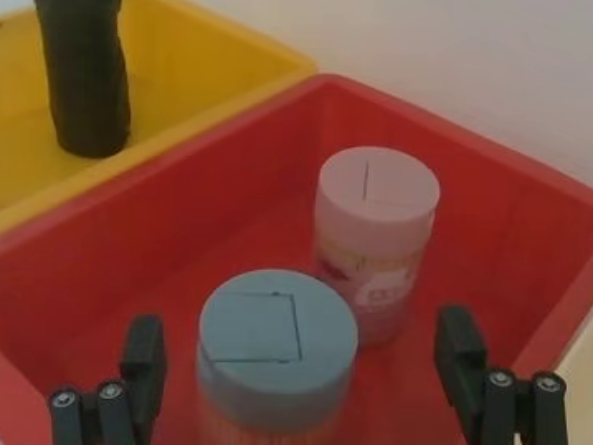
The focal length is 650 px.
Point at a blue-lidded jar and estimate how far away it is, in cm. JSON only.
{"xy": [279, 341], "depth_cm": 19.9}
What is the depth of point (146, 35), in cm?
46.4
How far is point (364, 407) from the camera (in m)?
0.279
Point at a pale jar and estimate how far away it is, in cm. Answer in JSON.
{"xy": [375, 224], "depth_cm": 25.3}
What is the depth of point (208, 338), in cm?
19.9
